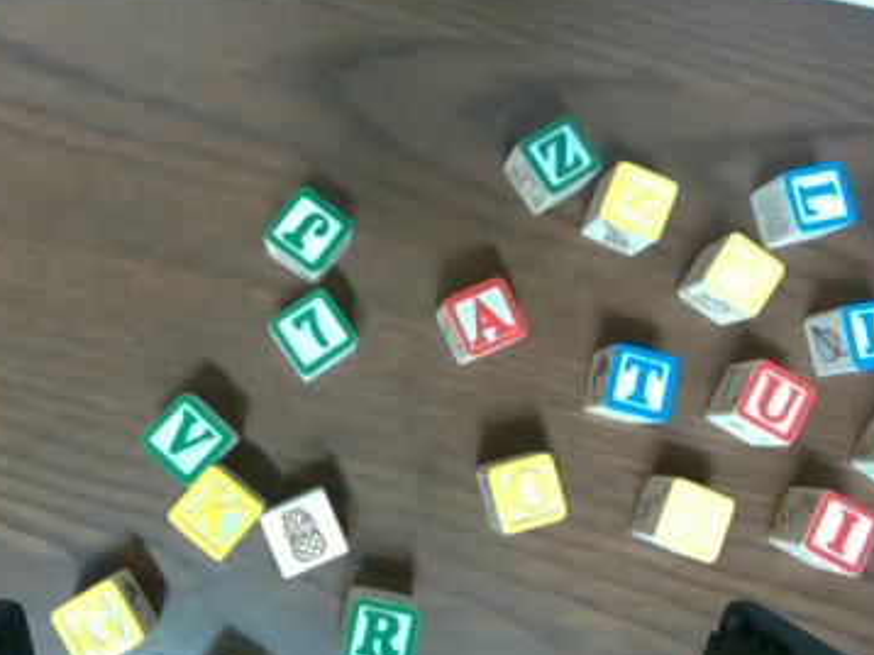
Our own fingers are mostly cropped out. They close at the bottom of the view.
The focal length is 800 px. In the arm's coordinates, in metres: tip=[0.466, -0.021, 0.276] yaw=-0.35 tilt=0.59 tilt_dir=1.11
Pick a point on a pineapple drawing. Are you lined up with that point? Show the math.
Pineapple drawing: at (306, 541)
Going straight down, the gripper lands at: (316, 522)
Offset right in the image ≈ -0.005 m
Offset up in the image ≈ -0.008 m
Image right, in the arm's axes = (cos(yaw), sin(yaw)) = (cos(-0.35), sin(-0.35)) = (0.939, -0.343)
Image up, in the arm's axes = (-sin(yaw), cos(yaw)) = (0.343, 0.939)
Move = offset right × image right + offset up × image up = -0.005 × (0.939, -0.343) + (-0.008) × (0.343, 0.939) = (-0.007, -0.006) m
Target = tip + move = (0.466, -0.021) + (-0.007, -0.006) = (0.459, -0.027) m
Distance to move = √((-0.007)² + (-0.006)²) = 0.009 m
Lined up (within 0.02 m)? 0.009 < 0.02, so yes
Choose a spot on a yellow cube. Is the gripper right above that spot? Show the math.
Yellow cube: at (216, 514)
Going straight down, the gripper lands at: (316, 522)
Offset right in the image ≈ -0.044 m
Offset up in the image ≈ 0.003 m
Image right, in the arm's axes = (cos(yaw), sin(yaw)) = (cos(-0.35), sin(-0.35)) = (0.939, -0.343)
Image up, in the arm's axes = (-sin(yaw), cos(yaw)) = (0.343, 0.939)
Move = offset right × image right + offset up × image up = -0.044 × (0.939, -0.343) + 0.003 × (0.343, 0.939) = (-0.040, 0.018) m
Target = tip + move = (0.466, -0.021) + (-0.040, 0.018) = (0.426, -0.003) m
Distance to move = √((-0.040)² + 0.018²) = 0.044 m
Lined up (within 0.02 m)? 0.044 ≥ 0.02, so no
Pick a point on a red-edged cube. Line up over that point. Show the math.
Red-edged cube: at (482, 316)
Going straight down, the gripper lands at: (316, 522)
Offset right in the image ≈ 0.072 m
Offset up in the image ≈ 0.092 m
Image right, in the arm's axes = (cos(yaw), sin(yaw)) = (cos(-0.35), sin(-0.35)) = (0.939, -0.343)
Image up, in the arm's axes = (-sin(yaw), cos(yaw)) = (0.343, 0.939)
Move = offset right × image right + offset up × image up = 0.072 × (0.939, -0.343) + 0.092 × (0.343, 0.939) = (0.099, 0.062) m
Target = tip + move = (0.466, -0.021) + (0.099, 0.062) = (0.565, 0.041) m
Distance to move = √(0.099² + 0.062²) = 0.117 m
Already lined up (within 0.02 m)? 0.117 ≥ 0.02, so no
